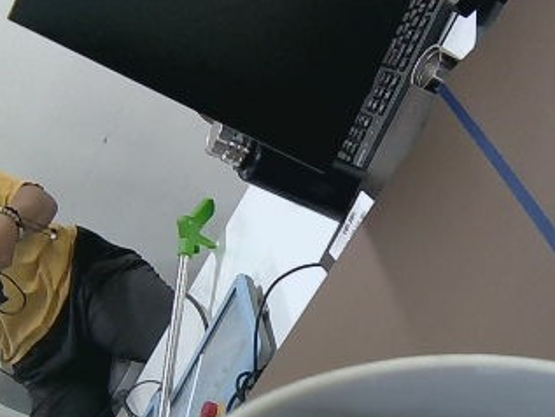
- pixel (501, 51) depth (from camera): 66.7 centimeters
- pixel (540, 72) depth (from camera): 60.1 centimeters
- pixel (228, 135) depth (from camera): 90.8 centimeters
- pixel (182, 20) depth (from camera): 74.3 centimeters
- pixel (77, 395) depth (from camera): 202.5 centimeters
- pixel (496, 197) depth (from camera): 59.0 centimeters
